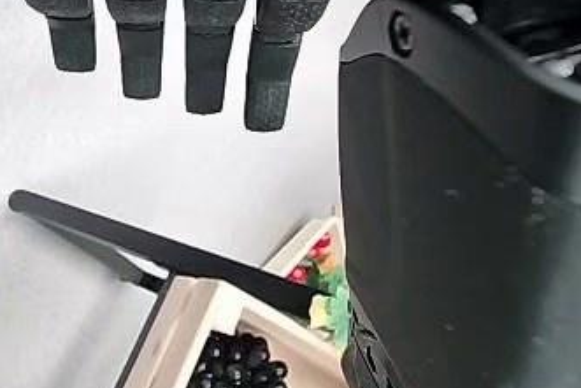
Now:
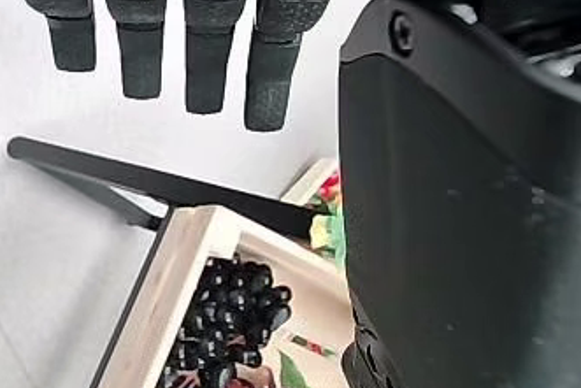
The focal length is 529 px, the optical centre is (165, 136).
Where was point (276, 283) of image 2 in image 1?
[273, 358]
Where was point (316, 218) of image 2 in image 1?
[316, 298]
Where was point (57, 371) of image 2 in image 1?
out of view
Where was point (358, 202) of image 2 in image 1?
on the gripper
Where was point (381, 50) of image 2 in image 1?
on the gripper
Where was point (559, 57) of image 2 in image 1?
on the gripper
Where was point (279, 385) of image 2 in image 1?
out of view
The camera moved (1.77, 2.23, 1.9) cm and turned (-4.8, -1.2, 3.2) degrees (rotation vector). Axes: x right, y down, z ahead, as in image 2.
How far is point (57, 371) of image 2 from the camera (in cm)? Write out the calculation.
Same point in image 1: out of view, so can't triangulate
Depth by eye: about 80.3 cm
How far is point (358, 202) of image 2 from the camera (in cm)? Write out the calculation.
Same point in image 1: it moves with the camera, so can't triangulate
Depth by eye: about 8.2 cm
